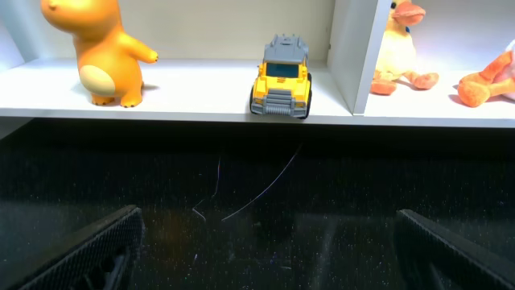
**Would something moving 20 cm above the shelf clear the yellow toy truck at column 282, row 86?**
Yes.

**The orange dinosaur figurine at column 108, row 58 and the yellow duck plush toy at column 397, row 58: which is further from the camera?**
The yellow duck plush toy.

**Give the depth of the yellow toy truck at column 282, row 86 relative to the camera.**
25.2 cm.

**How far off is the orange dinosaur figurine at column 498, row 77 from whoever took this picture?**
30.5 cm.

